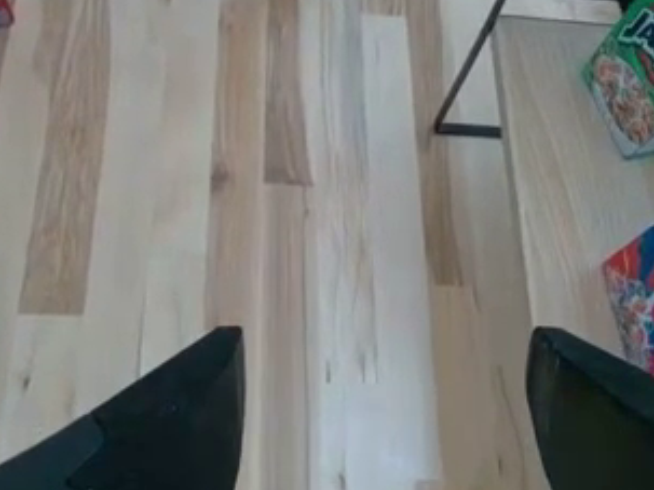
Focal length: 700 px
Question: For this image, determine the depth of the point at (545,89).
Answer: 0.467 m

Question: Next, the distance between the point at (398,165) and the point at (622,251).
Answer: 0.239 m

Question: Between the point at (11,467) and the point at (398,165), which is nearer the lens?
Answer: The point at (11,467)

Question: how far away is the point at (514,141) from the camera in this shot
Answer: 0.448 m

